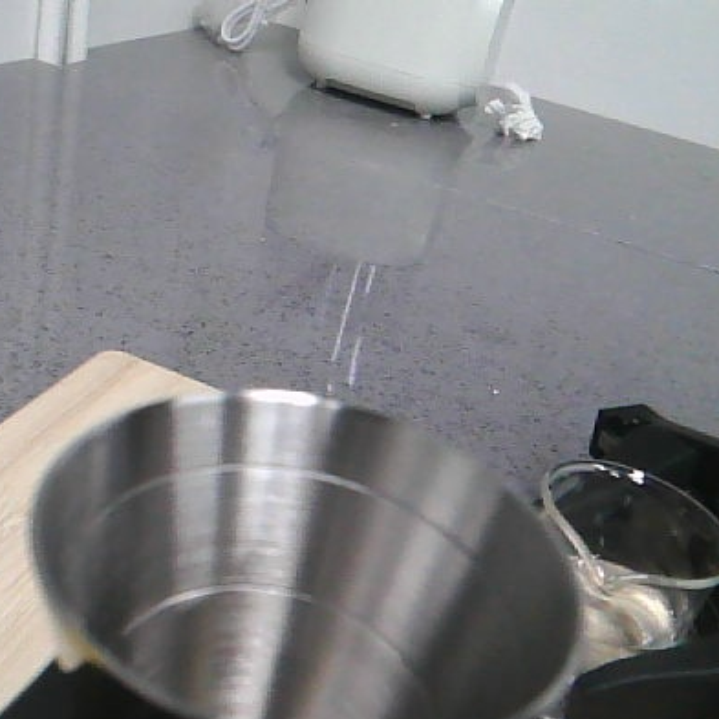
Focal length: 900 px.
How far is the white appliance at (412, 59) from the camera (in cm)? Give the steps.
True size ≈ 20.9 cm
Endpoints: (300, 59), (494, 59)
Size in pixels = 494 - 300 = 194 px
Distance = focal length * true size / size in pixels = 900 * 20.9 / 194 = 97.0 cm
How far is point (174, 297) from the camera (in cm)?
46.7
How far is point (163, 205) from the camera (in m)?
0.578
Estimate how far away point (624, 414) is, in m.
0.321
